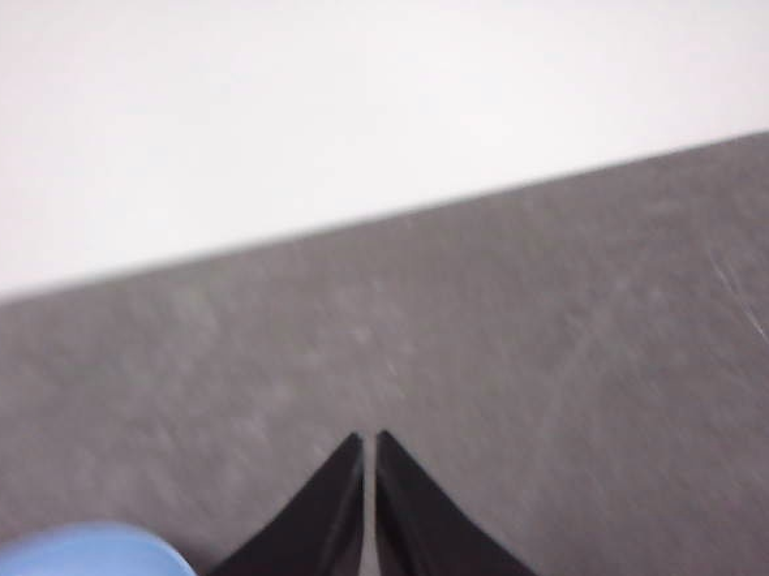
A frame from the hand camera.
### The blue plate seen at (63, 574) — how far ahead of the fingertips along the approach axis (centimetres)? Reply in plain English.
14.3 cm in the pointing direction.

### which direction should the robot hand go, and how much, to face the blue plate seen at (63, 574) straight on
Use centimetres. Reply in plain English.
16.5 cm to the left and 17.7 cm down, then it's aligned.

